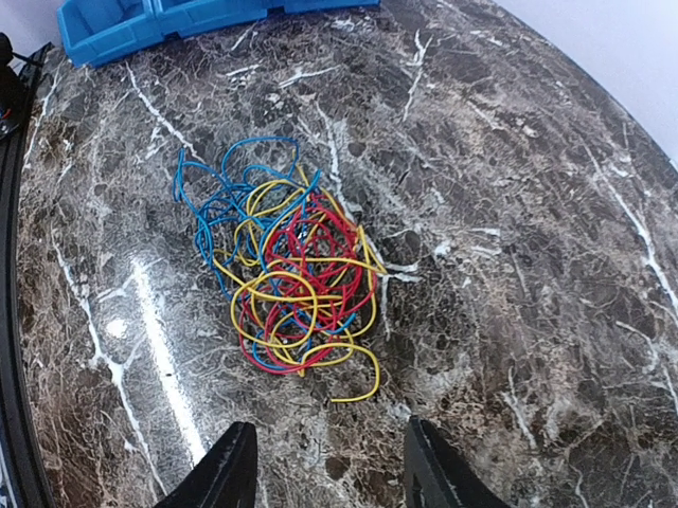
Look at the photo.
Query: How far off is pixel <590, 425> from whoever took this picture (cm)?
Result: 19.4
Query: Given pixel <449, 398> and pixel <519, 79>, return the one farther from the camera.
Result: pixel <519, 79>
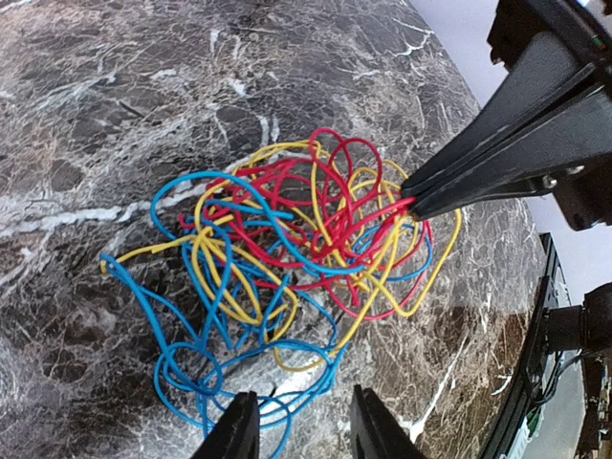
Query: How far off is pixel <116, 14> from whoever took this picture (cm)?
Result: 15.0
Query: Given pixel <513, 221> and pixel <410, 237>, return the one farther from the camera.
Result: pixel <513, 221>
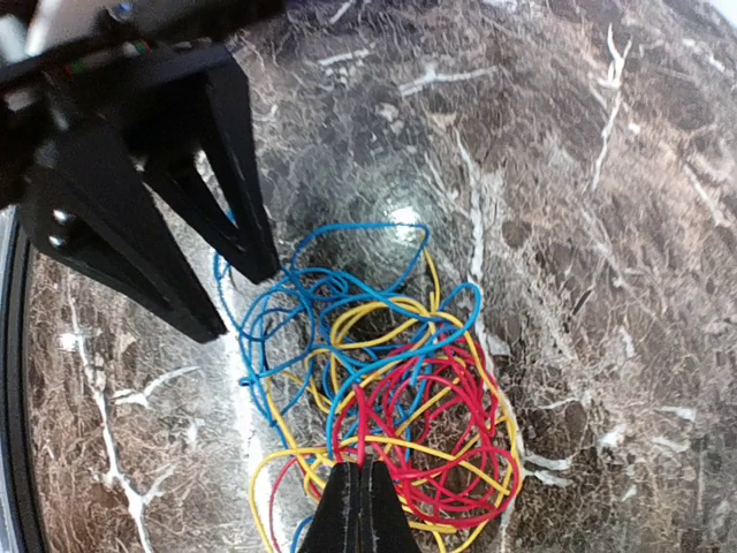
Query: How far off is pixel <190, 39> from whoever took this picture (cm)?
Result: 11.6
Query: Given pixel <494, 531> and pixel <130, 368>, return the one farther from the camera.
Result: pixel <130, 368>
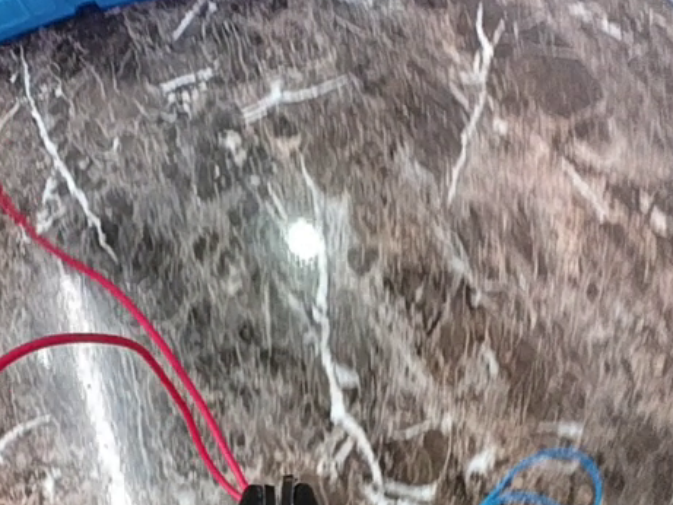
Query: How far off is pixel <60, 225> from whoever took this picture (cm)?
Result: 28.0
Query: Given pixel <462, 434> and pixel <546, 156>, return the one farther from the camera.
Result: pixel <546, 156>
